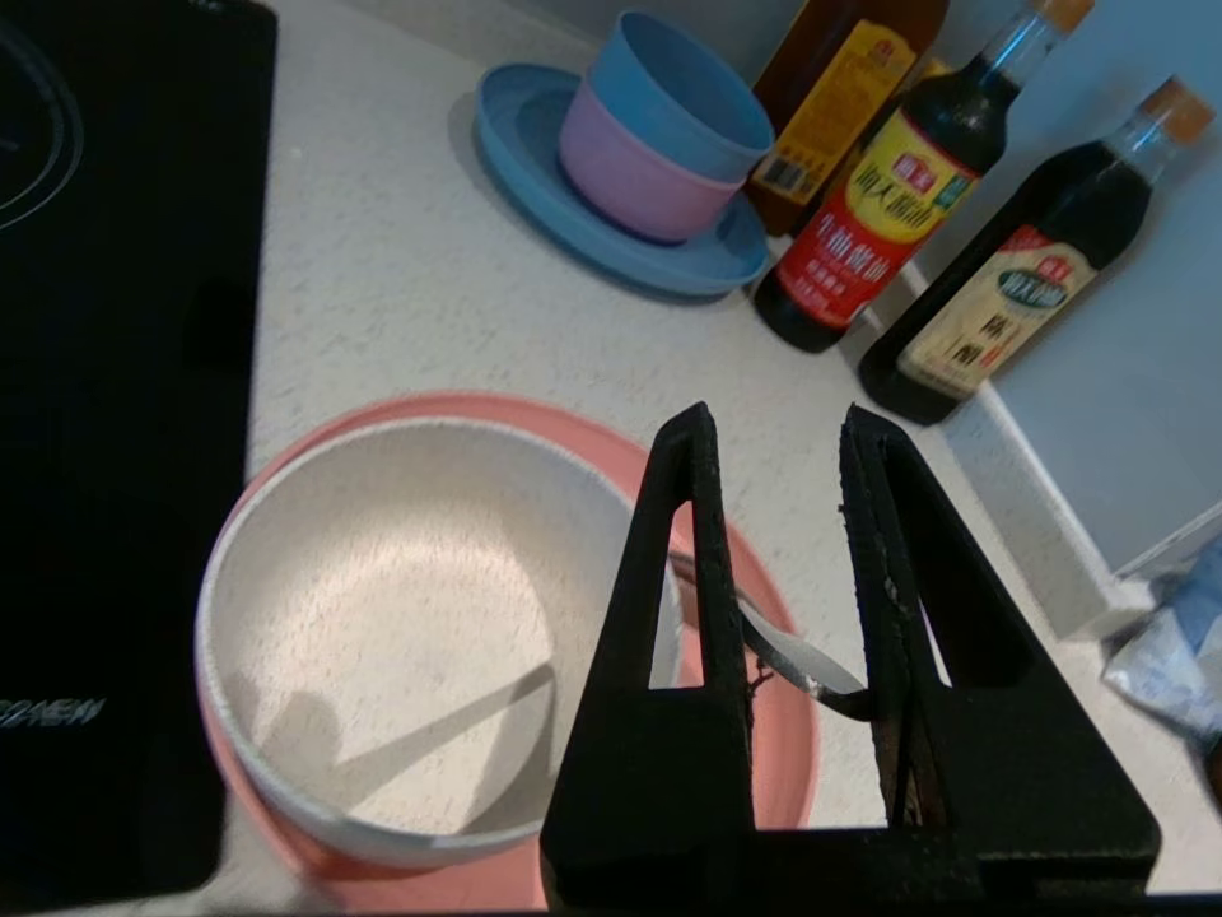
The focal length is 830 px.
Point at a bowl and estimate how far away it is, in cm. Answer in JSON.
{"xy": [407, 581], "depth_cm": 26.8}
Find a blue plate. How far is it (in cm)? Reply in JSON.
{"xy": [708, 265], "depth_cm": 50.7}
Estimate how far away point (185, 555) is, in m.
0.233
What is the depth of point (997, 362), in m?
0.534
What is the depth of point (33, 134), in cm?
30.3
